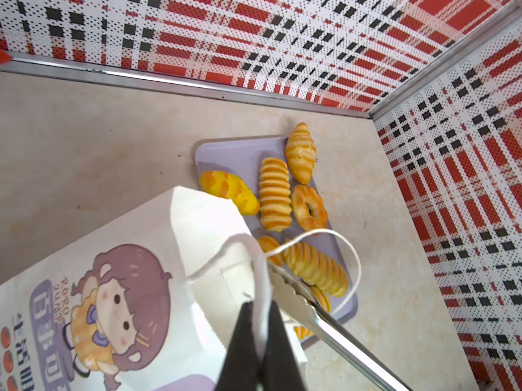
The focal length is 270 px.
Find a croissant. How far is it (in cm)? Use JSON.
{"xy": [299, 147], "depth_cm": 59.1}
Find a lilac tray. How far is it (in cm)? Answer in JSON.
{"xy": [235, 157], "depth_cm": 55.7}
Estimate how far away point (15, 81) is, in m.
0.423
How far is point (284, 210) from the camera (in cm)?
52.0
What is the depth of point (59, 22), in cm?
44.2
